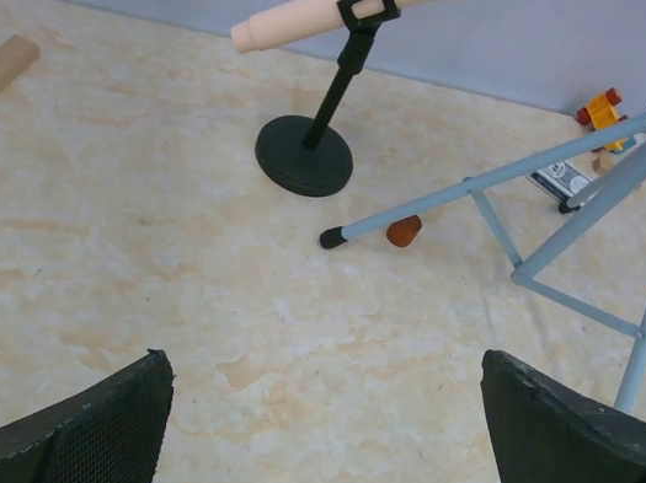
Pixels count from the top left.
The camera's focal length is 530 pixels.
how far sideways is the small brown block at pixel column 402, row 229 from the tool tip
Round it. 8 cm right
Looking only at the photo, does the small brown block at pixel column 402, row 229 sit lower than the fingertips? nope
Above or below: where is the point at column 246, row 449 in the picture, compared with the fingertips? below
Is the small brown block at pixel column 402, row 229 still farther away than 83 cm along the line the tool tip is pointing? nope
